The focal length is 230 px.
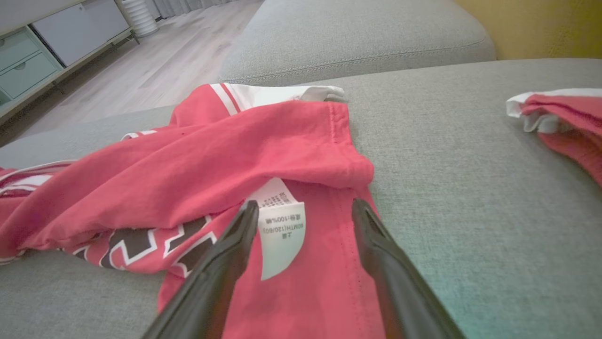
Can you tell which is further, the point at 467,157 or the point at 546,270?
the point at 467,157

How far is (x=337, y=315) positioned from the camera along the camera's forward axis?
0.108 meters

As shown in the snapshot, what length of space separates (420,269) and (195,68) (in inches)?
70.26

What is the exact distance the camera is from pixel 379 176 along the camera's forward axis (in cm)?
16.0

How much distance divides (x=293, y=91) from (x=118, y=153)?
0.144m

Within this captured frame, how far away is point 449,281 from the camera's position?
11.3 centimetres

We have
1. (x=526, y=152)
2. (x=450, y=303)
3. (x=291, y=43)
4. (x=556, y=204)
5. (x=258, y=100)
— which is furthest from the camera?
(x=291, y=43)

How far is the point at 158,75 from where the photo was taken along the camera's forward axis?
5.142 feet

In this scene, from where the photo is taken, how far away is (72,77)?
78.18 inches

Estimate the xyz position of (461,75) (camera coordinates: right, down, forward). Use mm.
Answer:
(174, -124, 246)

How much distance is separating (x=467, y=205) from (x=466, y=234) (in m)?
0.020

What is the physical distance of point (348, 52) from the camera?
408mm

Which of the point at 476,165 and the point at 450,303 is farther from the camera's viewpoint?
the point at 476,165

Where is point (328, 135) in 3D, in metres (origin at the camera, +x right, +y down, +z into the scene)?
(0.020, -0.040, 0.172)

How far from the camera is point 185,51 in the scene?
1.821 meters

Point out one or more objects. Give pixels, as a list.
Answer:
- white label [282, 230]

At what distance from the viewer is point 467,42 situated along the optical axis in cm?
38.1
